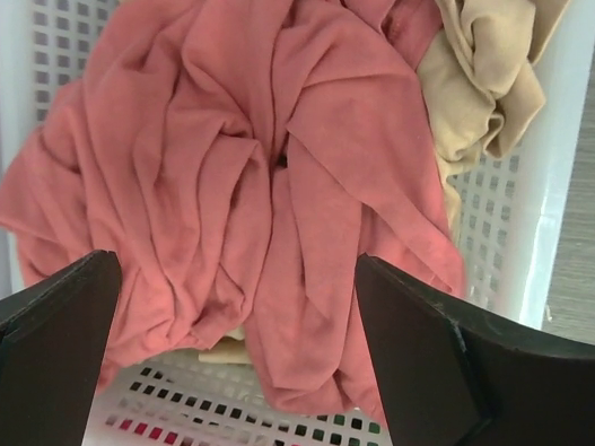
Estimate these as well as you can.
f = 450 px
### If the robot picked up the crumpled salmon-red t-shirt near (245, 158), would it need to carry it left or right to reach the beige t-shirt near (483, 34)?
right

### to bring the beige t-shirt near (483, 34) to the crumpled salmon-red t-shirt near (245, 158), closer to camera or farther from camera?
farther

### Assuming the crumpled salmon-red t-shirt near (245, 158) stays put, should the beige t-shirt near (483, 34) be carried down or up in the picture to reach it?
down

